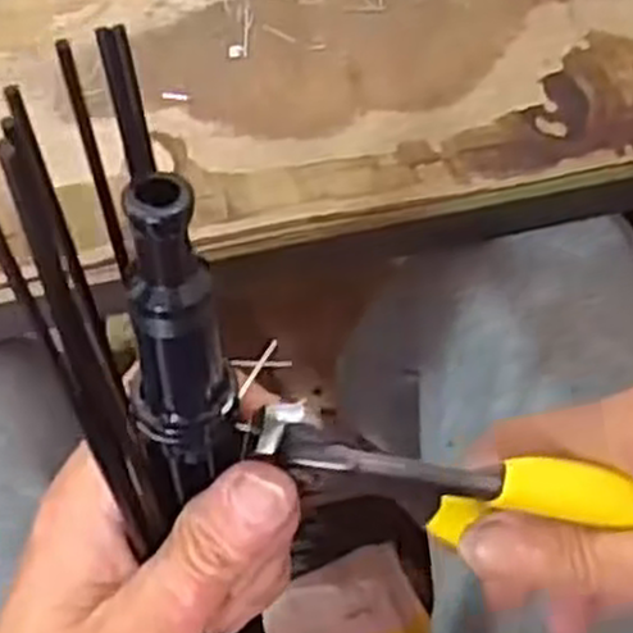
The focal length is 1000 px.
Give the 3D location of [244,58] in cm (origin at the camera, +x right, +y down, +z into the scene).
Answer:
(-3.1, -11.1, 42.8)

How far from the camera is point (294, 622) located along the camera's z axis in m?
1.021

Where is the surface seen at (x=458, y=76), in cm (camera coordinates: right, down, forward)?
(6.1, -10.3, 42.6)

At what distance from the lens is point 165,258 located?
19.6cm

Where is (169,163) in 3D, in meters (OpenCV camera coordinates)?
(-0.059, -0.062, 0.404)

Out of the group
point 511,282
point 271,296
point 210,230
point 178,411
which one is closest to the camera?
point 178,411

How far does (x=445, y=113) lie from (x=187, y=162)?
110mm

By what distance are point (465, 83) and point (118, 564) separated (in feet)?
0.868

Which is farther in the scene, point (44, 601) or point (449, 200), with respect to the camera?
point (449, 200)

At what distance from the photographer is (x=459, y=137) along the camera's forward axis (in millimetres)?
413

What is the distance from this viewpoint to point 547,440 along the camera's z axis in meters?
0.251

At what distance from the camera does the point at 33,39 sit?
1.394 ft

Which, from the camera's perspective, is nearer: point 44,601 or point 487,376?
point 44,601

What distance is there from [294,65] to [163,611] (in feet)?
0.855

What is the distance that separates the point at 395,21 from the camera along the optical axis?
435mm

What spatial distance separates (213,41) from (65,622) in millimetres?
270

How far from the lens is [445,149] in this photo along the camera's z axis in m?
0.412

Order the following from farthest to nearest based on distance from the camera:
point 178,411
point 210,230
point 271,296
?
point 271,296 → point 210,230 → point 178,411

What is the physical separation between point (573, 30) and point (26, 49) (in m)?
0.237

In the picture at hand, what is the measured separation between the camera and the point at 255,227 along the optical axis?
40.4 centimetres

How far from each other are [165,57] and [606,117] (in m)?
0.188

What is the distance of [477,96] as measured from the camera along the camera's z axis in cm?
42.2

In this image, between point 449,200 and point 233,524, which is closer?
point 233,524
